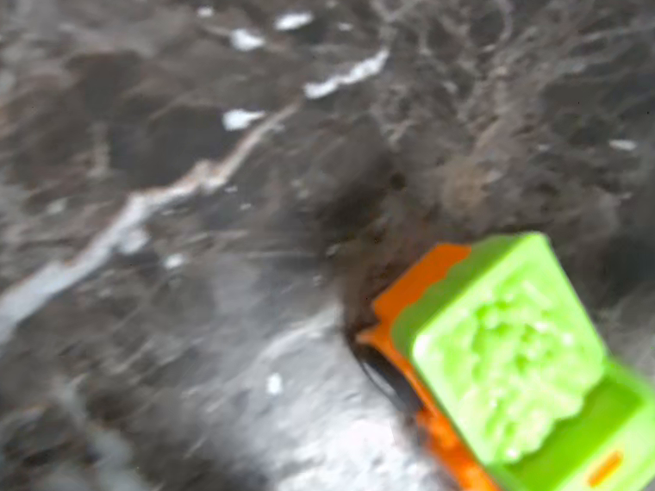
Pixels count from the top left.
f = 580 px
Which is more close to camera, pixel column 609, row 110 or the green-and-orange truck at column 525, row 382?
In this photo, of pixel column 609, row 110 and the green-and-orange truck at column 525, row 382, the one closer to the camera is the green-and-orange truck at column 525, row 382.
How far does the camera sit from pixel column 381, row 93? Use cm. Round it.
The camera sees pixel column 381, row 93 at a depth of 11 centimetres.
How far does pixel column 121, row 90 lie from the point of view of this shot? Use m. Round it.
Relative to the camera, pixel column 121, row 90 sits at a depth of 0.10 metres.
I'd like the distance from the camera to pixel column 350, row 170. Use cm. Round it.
Along the camera's viewing axis, pixel column 350, row 170 is 11 centimetres out.
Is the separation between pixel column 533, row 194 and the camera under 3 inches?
no
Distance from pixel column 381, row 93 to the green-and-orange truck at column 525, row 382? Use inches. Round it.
The 3D distance between the green-and-orange truck at column 525, row 382 and pixel column 381, row 93 comes to 2 inches.
